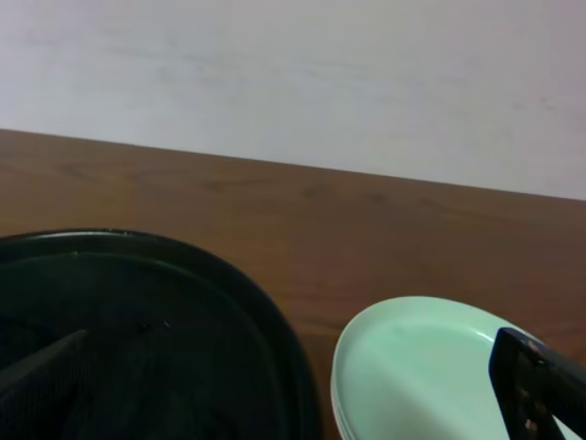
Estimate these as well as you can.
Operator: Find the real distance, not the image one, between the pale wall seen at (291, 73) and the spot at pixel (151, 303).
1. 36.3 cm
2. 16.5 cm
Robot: 1
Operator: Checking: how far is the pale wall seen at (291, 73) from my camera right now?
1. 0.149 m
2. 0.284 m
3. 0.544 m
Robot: 3
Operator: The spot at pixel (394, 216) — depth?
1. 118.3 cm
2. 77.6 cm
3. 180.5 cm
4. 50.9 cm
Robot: 4
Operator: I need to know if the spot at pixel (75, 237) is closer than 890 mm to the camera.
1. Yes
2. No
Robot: 1
